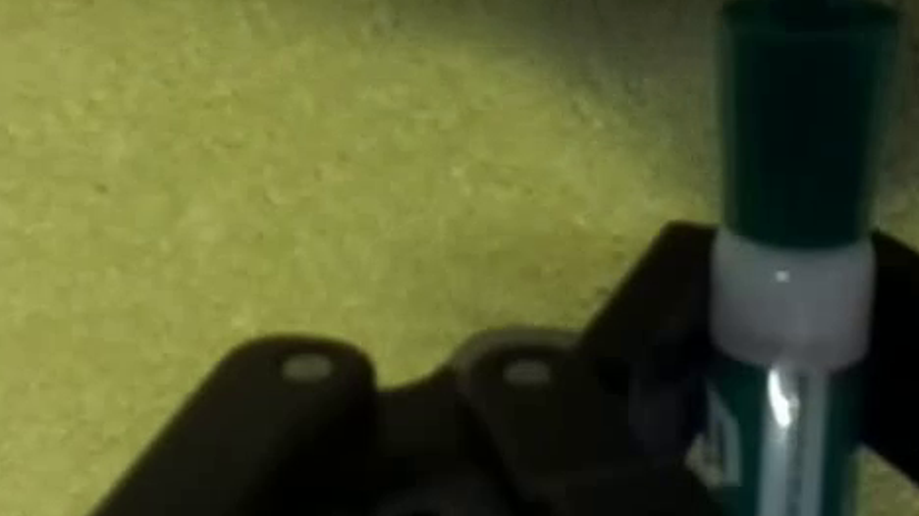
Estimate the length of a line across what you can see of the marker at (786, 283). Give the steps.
True size ≈ 1.6 cm
Opposite edges: (713, 277), (871, 291)
Apparent size = sqrt((871 - 713)^2 + (291 - 277)^2) = 159 px
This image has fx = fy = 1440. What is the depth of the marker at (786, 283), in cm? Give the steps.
Depth = focal length * true size / apparent size = 1440 * 1.6 / 159 = 14.5 cm
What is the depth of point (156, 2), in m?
0.198
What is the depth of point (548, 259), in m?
0.203
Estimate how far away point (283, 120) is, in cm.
20.1
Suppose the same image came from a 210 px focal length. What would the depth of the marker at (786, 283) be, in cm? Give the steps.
Depth = focal length * true size / apparent size = 210 * 1.6 / 159 = 2.1 cm
